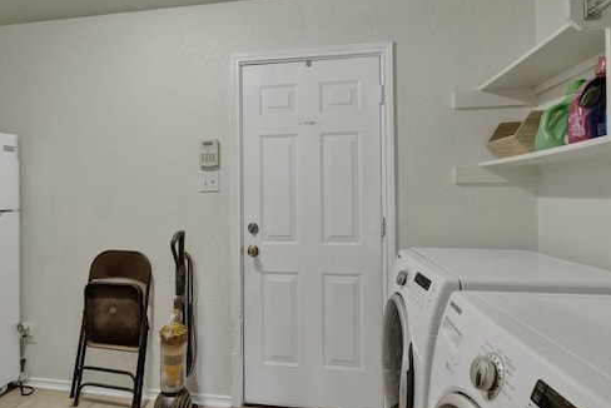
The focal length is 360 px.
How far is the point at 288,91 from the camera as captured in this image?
2071 millimetres

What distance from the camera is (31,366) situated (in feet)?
7.47

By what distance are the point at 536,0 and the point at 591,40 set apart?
82 centimetres

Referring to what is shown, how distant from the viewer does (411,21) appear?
201 centimetres

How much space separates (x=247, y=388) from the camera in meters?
2.14

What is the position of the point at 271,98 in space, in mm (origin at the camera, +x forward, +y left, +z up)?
(2080, 206, 616)

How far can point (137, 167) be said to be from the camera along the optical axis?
2180mm

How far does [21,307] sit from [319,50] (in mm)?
2495

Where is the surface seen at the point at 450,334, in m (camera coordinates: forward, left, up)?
(0.96, -0.36, -0.33)

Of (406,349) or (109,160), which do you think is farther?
(109,160)

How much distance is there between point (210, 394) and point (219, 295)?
0.58m

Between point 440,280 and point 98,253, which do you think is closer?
point 440,280

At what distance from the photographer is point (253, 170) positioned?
6.91ft

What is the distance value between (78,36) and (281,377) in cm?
245

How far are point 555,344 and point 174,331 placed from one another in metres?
1.70

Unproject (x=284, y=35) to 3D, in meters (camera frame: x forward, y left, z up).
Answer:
(2.07, 0.13, 0.98)

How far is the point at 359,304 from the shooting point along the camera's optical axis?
2073 mm

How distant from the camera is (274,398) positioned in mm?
2121

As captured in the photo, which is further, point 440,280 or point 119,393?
point 119,393

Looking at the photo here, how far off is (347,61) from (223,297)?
1535mm

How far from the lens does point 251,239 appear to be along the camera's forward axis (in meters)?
2.13
